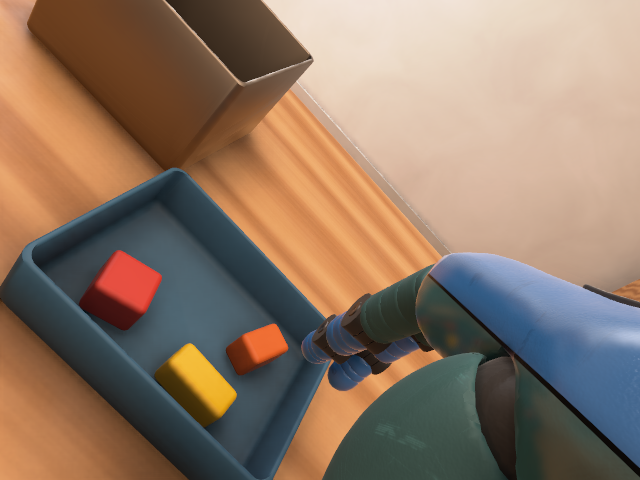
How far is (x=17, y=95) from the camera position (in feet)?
0.89

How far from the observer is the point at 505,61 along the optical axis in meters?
1.98

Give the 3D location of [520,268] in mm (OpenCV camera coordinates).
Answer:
(45, 6, 109)

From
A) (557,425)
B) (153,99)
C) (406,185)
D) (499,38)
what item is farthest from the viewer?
(406,185)

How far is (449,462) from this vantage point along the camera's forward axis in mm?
76

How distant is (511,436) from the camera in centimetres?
7.5

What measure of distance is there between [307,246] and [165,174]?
0.14m

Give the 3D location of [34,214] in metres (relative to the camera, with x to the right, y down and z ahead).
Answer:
(-0.140, -0.013, 0.239)

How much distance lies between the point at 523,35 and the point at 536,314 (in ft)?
7.04

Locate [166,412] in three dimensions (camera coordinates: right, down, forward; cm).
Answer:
(-6.3, 7.1, 19.9)

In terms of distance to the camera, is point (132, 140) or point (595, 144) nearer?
point (132, 140)

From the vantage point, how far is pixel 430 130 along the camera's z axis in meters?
2.20

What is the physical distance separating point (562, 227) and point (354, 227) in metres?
2.04

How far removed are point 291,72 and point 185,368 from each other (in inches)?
8.39

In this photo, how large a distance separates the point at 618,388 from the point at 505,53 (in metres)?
2.17

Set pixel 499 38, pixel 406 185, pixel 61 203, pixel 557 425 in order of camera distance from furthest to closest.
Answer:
pixel 406 185, pixel 499 38, pixel 61 203, pixel 557 425

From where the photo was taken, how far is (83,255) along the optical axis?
0.788ft

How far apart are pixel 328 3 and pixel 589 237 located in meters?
1.55

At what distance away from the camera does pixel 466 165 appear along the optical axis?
2213 millimetres

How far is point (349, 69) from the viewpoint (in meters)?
2.20

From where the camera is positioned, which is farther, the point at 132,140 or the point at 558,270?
the point at 558,270

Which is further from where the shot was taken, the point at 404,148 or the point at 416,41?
the point at 404,148

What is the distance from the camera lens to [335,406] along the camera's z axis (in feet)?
1.00
